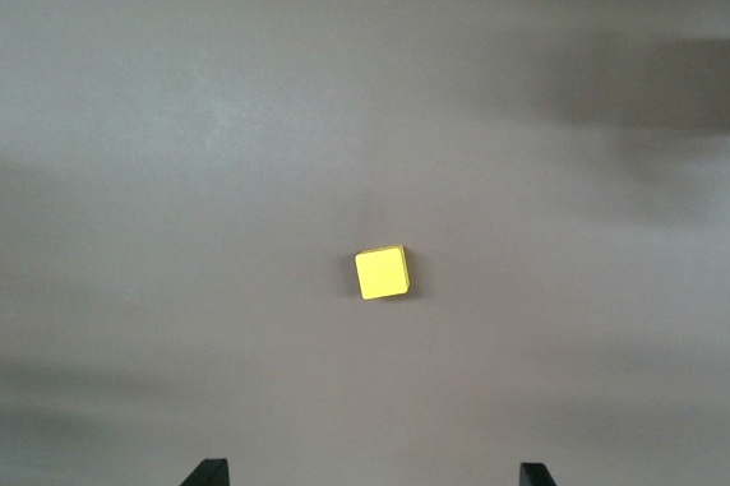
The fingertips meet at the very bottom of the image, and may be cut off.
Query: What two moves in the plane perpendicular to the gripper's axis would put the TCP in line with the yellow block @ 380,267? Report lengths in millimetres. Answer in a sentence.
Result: The sideways and vertical offset from the gripper's axis to the yellow block @ 380,267 is 18mm to the left and 47mm up.
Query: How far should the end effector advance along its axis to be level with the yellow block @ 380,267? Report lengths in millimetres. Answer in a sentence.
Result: The remaining forward travel before the fingers are even with the yellow block @ 380,267 is 373mm.
